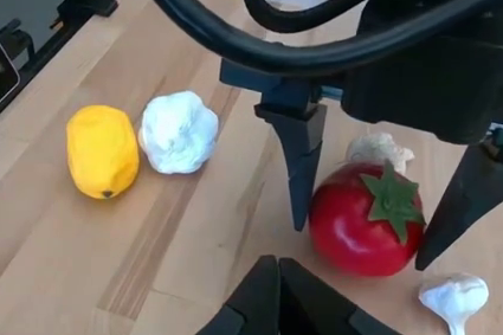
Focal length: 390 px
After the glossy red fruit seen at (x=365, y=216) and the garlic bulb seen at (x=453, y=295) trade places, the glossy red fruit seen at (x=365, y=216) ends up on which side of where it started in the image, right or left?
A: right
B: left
A: right
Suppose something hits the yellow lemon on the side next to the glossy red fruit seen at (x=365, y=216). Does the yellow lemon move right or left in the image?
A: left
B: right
A: left
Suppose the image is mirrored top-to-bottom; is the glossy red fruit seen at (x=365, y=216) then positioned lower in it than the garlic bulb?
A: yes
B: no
A: yes
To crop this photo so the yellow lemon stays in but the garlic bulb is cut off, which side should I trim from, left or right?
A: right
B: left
A: right
